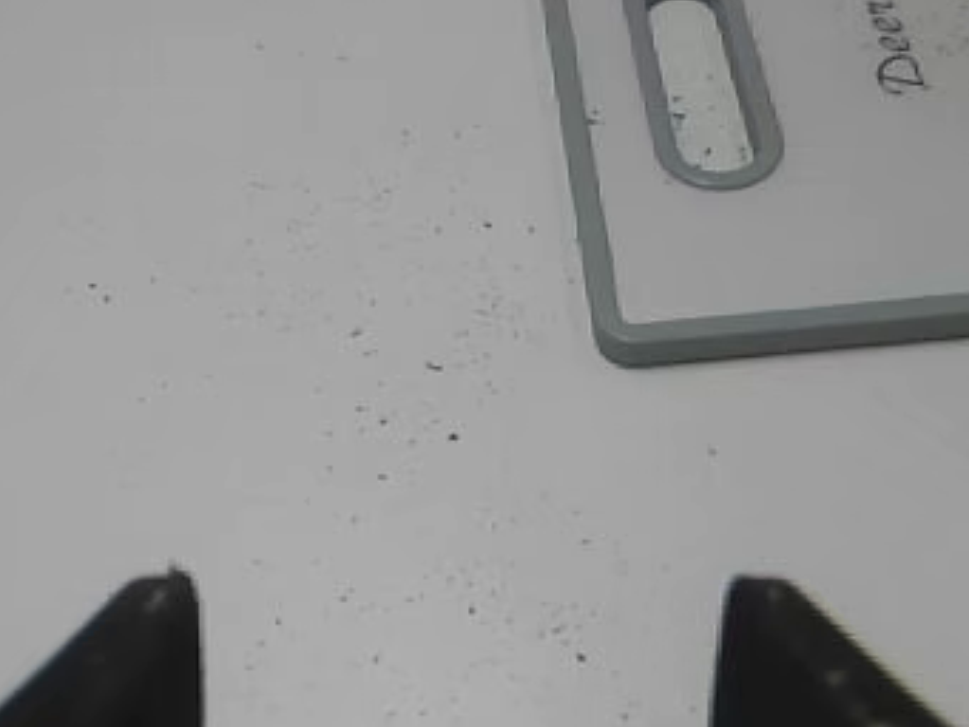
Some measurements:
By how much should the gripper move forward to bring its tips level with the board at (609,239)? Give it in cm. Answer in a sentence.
In the pointing direction, the distance still to close between the jaws and the board at (609,239) is 30.4 cm.

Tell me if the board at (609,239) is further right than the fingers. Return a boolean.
True

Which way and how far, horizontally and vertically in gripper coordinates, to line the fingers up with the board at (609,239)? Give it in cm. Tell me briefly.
Move 5.0 cm to the right and 5.6 cm down.

